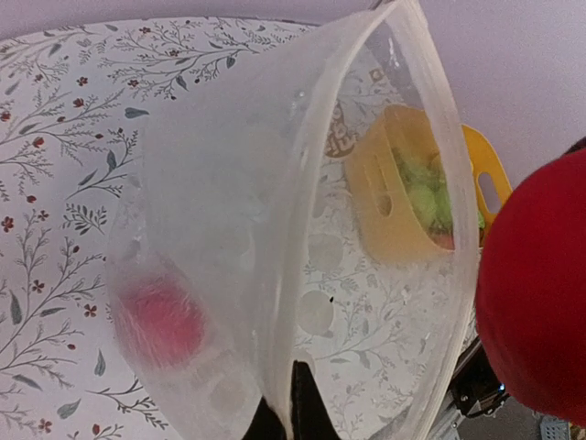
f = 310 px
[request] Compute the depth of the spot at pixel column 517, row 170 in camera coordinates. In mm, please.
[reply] 501 mm
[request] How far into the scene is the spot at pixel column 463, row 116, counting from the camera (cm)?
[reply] 57.4 cm
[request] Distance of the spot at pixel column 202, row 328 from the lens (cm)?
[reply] 23.9 cm
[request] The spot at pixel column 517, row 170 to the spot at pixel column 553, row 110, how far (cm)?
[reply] 14.2 cm
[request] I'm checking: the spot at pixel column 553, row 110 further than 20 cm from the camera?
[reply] yes
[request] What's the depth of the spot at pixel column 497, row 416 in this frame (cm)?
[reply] 41.2 cm
